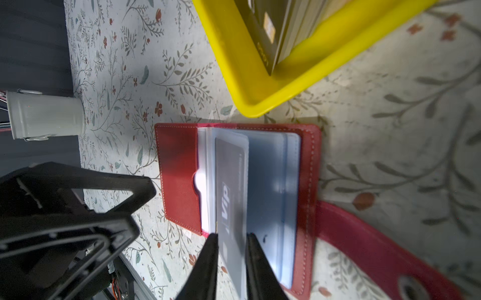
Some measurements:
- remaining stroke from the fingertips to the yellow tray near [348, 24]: 35mm.
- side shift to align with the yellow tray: 55mm right.
